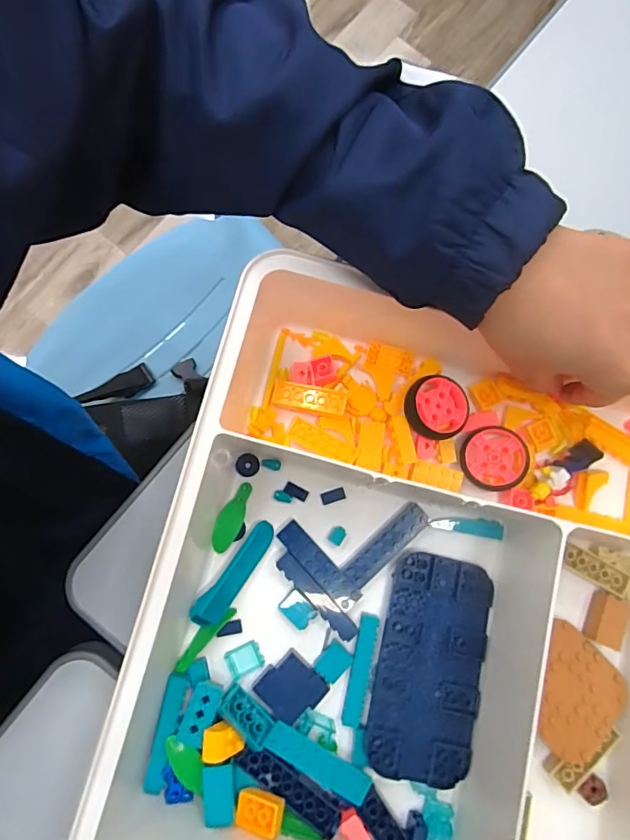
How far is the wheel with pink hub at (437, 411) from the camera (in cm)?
31.8
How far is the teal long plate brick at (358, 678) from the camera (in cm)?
29.9
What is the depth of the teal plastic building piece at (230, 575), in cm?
30.2
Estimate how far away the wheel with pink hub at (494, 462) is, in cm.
31.8
